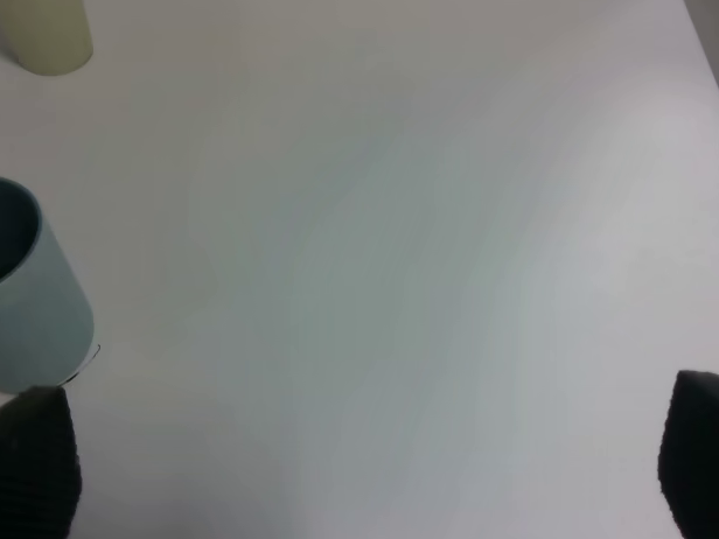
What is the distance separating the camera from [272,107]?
0.440 meters

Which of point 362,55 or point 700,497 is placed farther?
point 362,55

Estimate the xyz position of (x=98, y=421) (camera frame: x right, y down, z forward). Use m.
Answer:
(-0.112, 0.066, 0.309)

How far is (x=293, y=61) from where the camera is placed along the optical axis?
47.0cm

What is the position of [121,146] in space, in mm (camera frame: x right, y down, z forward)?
(-135, -70, 408)

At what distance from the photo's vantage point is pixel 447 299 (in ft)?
1.201

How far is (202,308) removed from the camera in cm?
34.8

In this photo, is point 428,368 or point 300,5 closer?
point 428,368

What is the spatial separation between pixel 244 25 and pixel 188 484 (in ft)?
1.051

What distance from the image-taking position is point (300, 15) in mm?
501

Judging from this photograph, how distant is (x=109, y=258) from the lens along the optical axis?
0.360 meters

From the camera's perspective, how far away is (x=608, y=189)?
0.426 m

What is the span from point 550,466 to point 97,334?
215 mm

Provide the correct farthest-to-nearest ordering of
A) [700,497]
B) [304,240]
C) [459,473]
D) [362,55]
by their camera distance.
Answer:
1. [362,55]
2. [304,240]
3. [459,473]
4. [700,497]

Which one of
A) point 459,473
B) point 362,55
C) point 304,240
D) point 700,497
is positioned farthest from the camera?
point 362,55

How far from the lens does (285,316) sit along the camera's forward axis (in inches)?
13.77

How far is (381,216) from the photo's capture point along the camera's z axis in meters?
0.396

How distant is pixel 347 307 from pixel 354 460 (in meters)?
0.080

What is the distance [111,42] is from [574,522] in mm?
390

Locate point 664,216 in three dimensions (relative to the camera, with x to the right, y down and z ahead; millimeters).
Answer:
(177, -31, 417)

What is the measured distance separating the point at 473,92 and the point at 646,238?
0.146 meters

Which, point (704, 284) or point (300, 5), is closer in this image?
point (704, 284)

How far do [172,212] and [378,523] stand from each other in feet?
0.636
